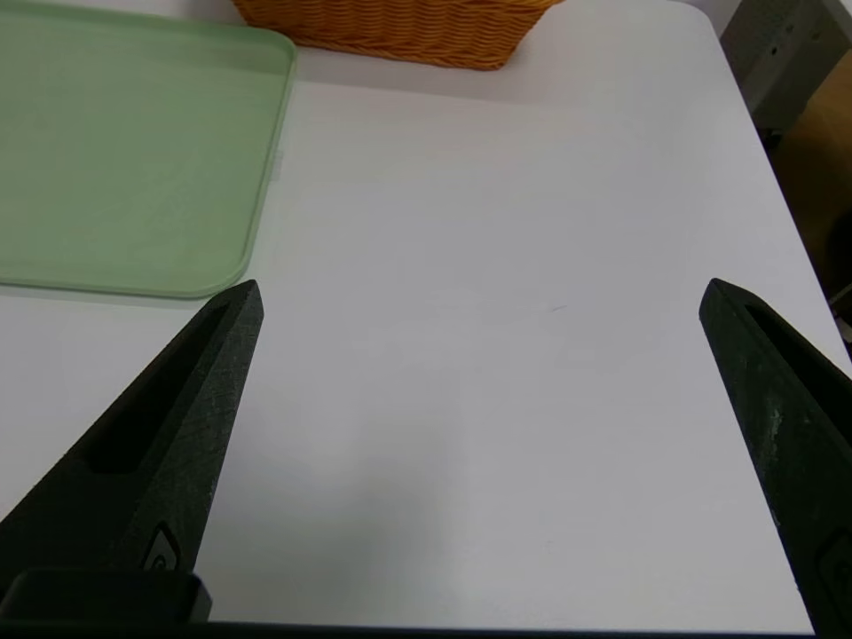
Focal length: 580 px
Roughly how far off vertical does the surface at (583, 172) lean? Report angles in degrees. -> 90
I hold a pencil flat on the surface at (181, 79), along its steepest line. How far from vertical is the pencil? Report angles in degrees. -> 90
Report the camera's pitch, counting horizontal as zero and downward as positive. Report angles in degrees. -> 57
